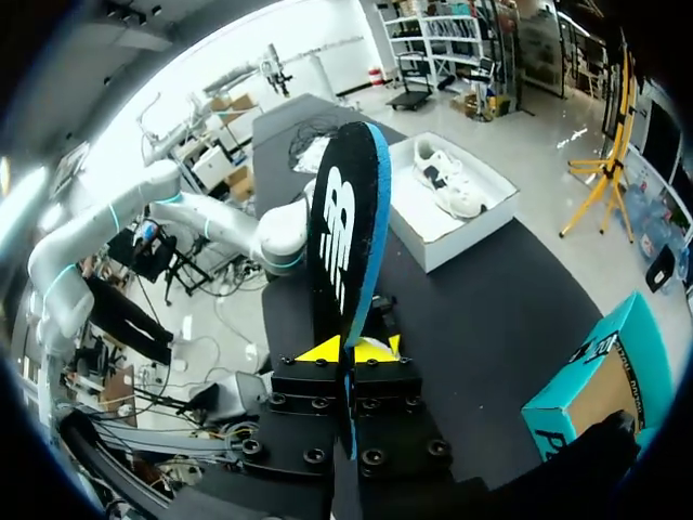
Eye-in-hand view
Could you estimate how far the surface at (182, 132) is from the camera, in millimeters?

Around 1144 millimeters.

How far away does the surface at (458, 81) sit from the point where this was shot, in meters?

The depth is 2.830 meters.

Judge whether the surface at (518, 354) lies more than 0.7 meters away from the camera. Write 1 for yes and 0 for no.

0

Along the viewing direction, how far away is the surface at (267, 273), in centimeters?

I'd say 63.7 centimeters.

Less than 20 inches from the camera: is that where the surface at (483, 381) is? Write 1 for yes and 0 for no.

1

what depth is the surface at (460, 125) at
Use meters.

It's 2.227 meters away.

